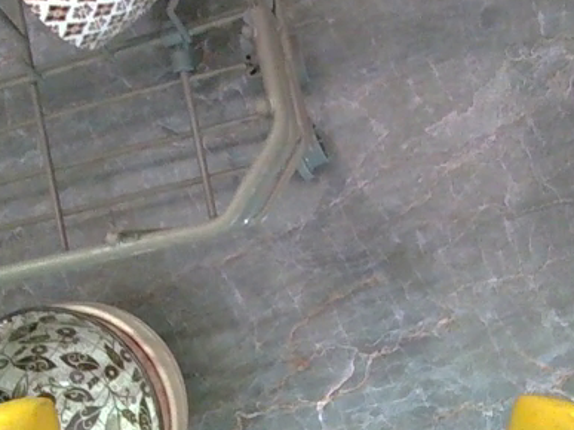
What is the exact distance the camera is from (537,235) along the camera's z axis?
0.315 metres

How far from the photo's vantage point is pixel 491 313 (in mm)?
319

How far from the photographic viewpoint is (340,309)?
331 millimetres

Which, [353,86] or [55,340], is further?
[353,86]

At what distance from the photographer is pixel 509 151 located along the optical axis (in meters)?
0.318

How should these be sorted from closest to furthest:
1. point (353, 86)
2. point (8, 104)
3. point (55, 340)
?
point (55, 340) < point (353, 86) < point (8, 104)

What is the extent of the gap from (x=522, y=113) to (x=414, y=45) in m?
0.071

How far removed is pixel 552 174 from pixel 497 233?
0.142 feet

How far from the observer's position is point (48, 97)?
1.184ft

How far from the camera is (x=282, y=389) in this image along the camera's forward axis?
33.6 centimetres

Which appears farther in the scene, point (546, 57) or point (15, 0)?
point (15, 0)

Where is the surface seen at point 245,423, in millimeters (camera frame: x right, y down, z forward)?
(-24, 121, 339)

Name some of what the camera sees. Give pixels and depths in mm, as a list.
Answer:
- dish rack [260, 175]: 180 mm

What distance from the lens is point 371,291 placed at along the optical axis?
32.9 cm

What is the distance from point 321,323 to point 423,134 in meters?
0.122

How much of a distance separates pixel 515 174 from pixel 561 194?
26 millimetres

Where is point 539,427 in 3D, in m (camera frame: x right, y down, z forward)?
(0.036, 0.030, 0.083)

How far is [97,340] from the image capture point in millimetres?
308
